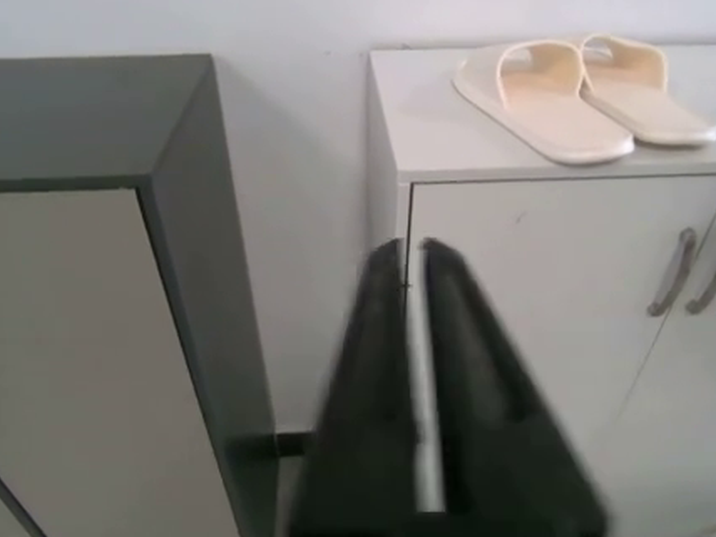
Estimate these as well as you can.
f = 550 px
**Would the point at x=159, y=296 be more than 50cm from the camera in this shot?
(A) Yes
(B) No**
(B)

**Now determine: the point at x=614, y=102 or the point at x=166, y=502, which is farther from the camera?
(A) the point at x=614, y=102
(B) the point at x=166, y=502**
(B)

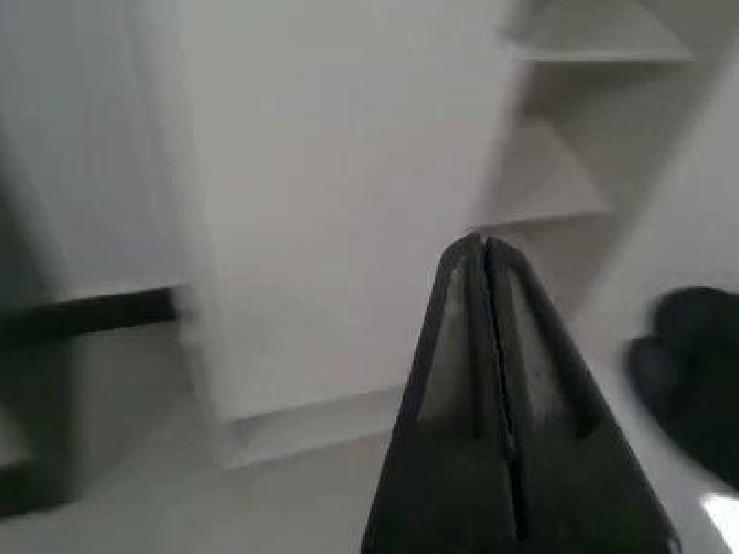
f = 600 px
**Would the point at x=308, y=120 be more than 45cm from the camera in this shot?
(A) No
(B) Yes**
(A)

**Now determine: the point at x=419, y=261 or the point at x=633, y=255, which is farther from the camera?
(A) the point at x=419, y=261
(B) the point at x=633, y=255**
(B)

